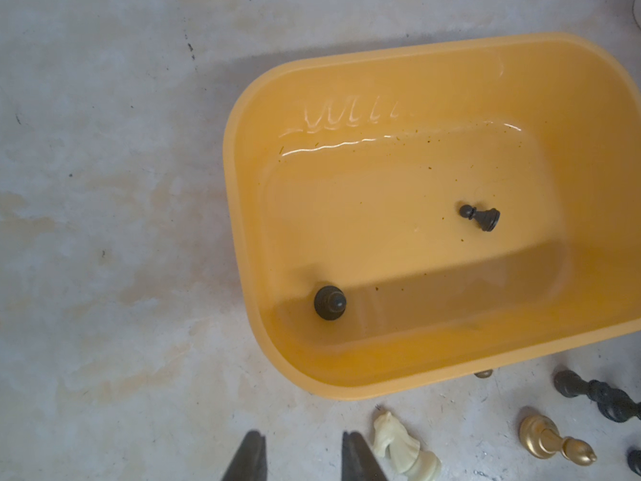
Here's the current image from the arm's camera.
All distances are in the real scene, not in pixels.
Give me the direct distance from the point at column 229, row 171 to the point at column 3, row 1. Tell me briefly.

roughly 9.1 in

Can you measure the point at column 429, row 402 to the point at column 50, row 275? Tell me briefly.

Close to 10.1 in.

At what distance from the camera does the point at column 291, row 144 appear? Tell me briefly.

Somewhere near 8.8 in.

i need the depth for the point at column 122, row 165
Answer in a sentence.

The point at column 122, row 165 sits about 8.2 in away.

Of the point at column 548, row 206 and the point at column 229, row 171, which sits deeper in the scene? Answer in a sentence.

The point at column 548, row 206 sits farther back.

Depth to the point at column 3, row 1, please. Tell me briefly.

Around 8.6 in.

